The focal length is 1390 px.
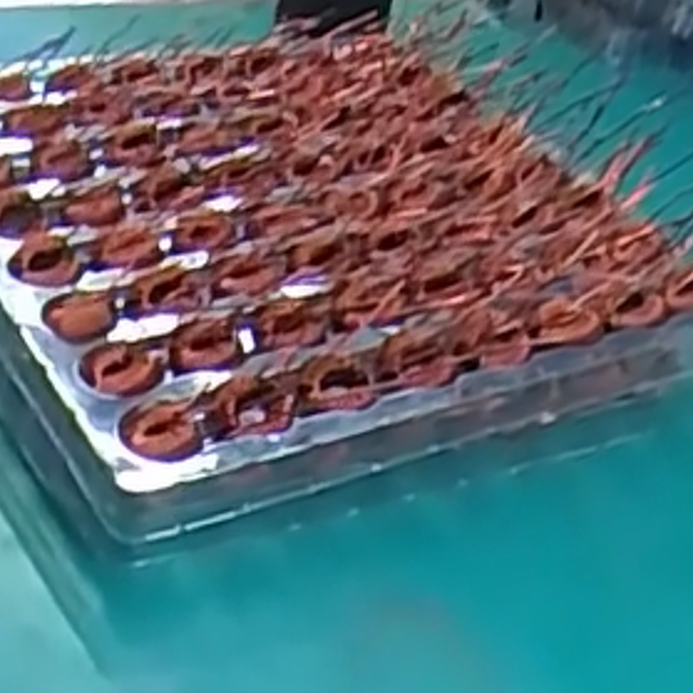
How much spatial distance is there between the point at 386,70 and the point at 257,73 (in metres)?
0.06

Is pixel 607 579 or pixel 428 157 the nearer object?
pixel 607 579

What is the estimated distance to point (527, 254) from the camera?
0.57 meters

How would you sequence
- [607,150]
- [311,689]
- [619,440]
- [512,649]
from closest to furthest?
[311,689] → [512,649] → [619,440] → [607,150]

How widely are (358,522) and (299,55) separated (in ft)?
0.97

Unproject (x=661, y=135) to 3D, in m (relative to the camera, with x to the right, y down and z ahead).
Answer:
(0.143, -0.096, 0.637)

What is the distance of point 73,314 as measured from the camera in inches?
19.30

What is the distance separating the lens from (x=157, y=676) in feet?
1.39

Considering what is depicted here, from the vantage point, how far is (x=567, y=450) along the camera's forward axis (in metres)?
0.56

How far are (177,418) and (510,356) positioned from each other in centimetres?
12.9

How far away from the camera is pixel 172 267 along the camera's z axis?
1.727 ft

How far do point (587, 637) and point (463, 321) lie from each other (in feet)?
0.40

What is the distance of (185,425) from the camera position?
455 millimetres

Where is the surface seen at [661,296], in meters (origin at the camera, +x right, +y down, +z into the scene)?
(0.125, -0.020, 0.559)

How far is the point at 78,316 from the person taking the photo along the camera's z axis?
1.611 ft

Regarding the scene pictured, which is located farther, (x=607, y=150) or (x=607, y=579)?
(x=607, y=150)

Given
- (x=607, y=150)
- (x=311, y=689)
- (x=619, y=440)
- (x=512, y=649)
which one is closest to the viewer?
(x=311, y=689)

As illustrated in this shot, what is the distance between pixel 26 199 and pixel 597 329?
0.23m

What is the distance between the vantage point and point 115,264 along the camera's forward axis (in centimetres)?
52.7

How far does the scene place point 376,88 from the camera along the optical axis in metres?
0.67

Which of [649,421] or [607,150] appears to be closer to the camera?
[649,421]

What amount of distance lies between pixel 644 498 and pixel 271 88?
10.26 inches

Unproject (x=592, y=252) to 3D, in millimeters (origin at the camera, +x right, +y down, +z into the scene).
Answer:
(101, -39, 579)
